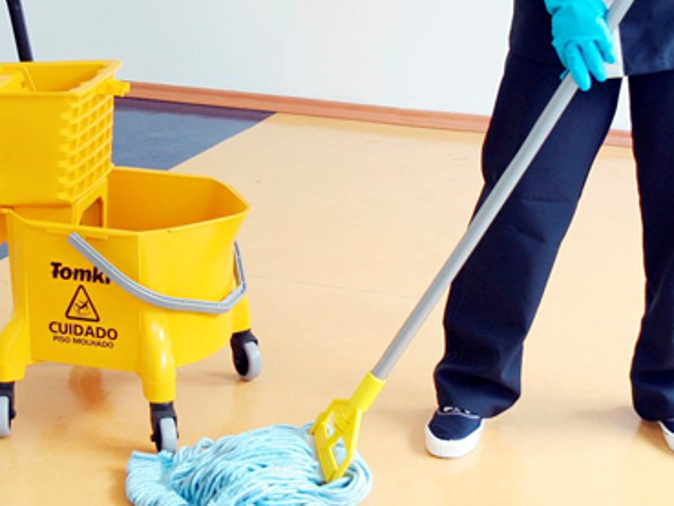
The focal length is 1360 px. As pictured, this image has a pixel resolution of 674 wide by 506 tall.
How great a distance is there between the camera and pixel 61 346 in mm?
1975

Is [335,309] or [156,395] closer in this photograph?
[156,395]

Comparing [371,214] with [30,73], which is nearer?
[30,73]

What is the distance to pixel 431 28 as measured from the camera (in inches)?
143

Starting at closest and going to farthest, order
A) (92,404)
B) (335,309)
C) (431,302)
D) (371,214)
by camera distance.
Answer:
1. (431,302)
2. (92,404)
3. (335,309)
4. (371,214)

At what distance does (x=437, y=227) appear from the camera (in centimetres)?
293

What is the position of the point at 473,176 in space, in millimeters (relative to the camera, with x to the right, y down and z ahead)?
(330, -185, 3283)

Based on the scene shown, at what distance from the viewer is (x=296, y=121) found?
3737 millimetres

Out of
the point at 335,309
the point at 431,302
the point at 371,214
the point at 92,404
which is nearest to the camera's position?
the point at 431,302

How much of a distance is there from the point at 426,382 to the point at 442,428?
0.78ft

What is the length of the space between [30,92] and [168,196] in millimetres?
313

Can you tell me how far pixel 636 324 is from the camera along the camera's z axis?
2.47 m

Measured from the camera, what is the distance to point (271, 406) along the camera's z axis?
2124mm

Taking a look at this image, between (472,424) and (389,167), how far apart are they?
56.0 inches

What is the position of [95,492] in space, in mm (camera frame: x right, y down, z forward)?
(-328, 326, 1866)

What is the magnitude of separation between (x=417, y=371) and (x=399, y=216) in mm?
780

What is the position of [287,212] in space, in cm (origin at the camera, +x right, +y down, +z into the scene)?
(-11, -9, 300)

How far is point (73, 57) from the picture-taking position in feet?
12.8

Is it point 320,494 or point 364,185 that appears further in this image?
point 364,185

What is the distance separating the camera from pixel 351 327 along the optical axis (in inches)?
95.4

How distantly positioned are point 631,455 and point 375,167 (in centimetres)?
148

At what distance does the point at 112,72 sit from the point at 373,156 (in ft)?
4.68

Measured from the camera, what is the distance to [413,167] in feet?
11.0
